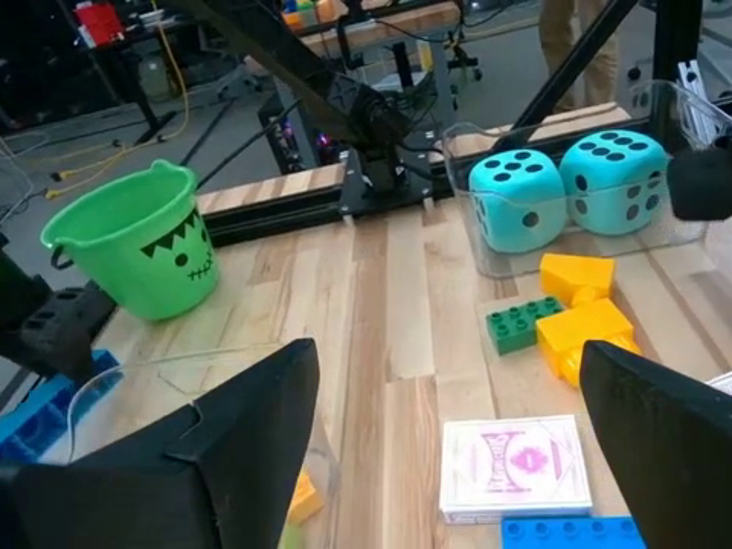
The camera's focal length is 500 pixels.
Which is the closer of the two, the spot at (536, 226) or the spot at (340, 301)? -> The spot at (536, 226).
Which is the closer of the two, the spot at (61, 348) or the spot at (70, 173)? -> The spot at (61, 348).
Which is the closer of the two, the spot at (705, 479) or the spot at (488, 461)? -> The spot at (705, 479).
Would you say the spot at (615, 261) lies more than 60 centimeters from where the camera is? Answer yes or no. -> No.
